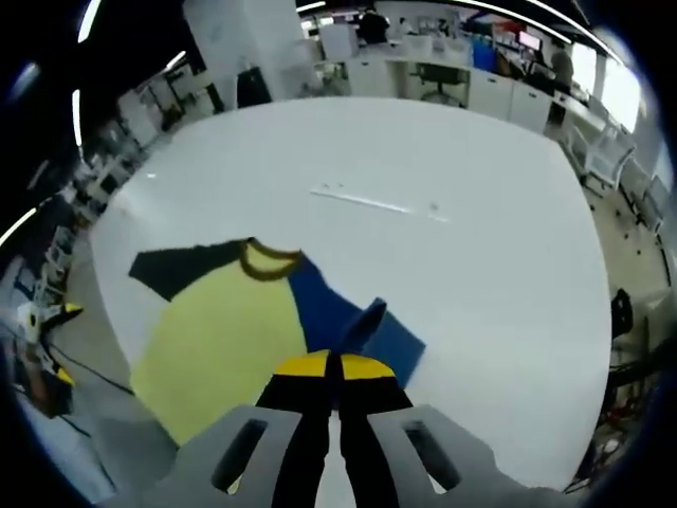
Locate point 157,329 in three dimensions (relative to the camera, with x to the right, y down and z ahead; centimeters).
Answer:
(-38.1, 16.2, 35.0)

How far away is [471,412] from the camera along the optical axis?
19.7 cm

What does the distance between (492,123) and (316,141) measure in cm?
62.7

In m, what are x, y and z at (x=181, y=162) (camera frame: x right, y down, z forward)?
(-0.730, -0.438, 0.821)

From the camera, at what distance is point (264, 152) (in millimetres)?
625

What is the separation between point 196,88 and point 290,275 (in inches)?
247.30

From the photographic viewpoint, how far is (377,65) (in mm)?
1505

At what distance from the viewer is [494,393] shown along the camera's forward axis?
7.90 inches

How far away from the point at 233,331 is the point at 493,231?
48.6 centimetres

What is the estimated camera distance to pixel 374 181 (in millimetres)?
453

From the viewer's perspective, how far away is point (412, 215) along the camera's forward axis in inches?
15.23

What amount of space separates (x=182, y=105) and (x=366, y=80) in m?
5.311

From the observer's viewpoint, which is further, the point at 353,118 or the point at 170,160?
the point at 170,160

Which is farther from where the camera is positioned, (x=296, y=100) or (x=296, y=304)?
(x=296, y=100)

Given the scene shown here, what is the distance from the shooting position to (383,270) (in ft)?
1.113

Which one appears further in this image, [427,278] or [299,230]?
[299,230]

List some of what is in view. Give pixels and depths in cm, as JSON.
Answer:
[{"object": "faint pale strip", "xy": [364, 200], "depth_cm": 42.7}]

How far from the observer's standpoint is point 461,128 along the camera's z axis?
534mm
